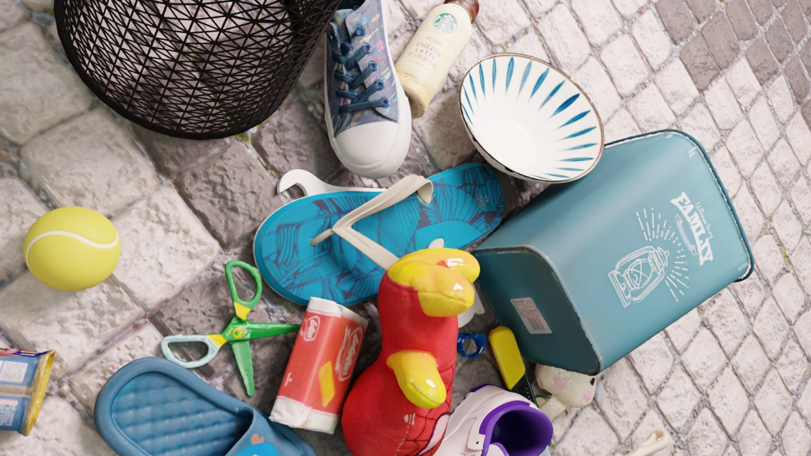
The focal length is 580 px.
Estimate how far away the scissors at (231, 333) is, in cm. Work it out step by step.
Edges: (256, 268), (186, 368)
Physical size across the view ≈ 11.0 cm
Size in pixels = √((256 - 186)² + (368 - 268)²) = 122 px
Depth = focal length · physical size / size in pixels = 580 · 11.0 / 122 = 52.3 cm
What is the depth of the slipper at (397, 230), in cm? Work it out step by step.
Edges: (255, 264), (503, 215)
Physical size across the view ≈ 25.5 cm
Size in pixels = √((503 - 255)² + (264 - 215)²) = 253 px
Depth = focal length · physical size / size in pixels = 580 · 25.5 / 253 = 58.5 cm
